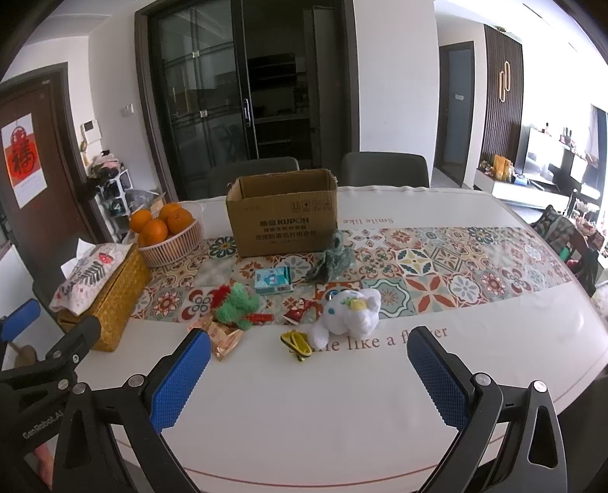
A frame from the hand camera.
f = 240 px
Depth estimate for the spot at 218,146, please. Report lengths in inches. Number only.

64.7

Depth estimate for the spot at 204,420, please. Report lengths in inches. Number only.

10.1

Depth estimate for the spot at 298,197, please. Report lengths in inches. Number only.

18.4

